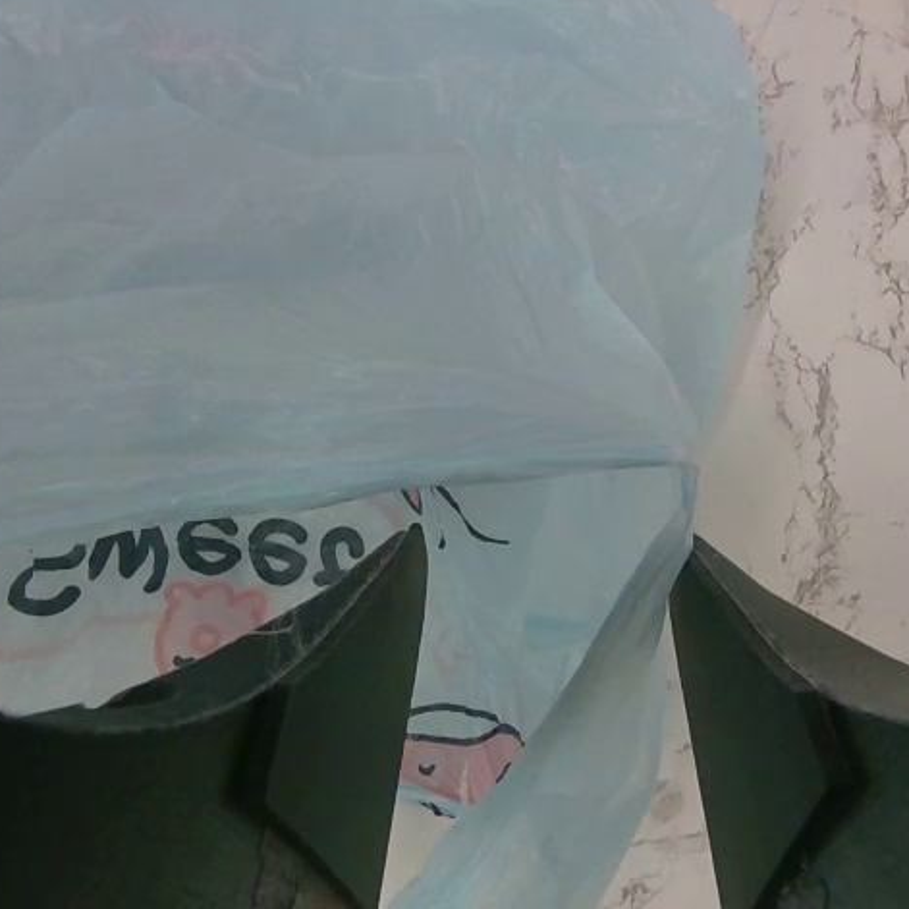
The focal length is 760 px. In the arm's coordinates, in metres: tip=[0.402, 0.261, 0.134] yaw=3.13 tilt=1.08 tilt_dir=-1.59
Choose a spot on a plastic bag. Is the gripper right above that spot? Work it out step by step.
Plastic bag: pixel (336, 263)
Spot straight below the gripper: (542, 578)
Error right in the picture ≈ -0.075 m
Error up in the picture ≈ 0.114 m
Picture right, in the arm's axes = (cos(yaw), sin(yaw)) = (cos(3.13), sin(3.13)) = (-1.000, 0.012)
Picture up, in the arm's axes = (-sin(yaw), cos(yaw)) = (-0.012, -1.000)
Move = error right × picture right + error up × picture up = -0.075 × (-1.000, 0.012) + 0.114 × (-0.012, -1.000) = (0.074, -0.115) m
New position = tip + move = (0.402, 0.261) + (0.074, -0.115) = (0.476, 0.146) m
Length of the move = √(0.074² + (-0.115)²) = 0.137 m
Lined up (within 0.02 m)? 0.137 ≥ 0.02, so no
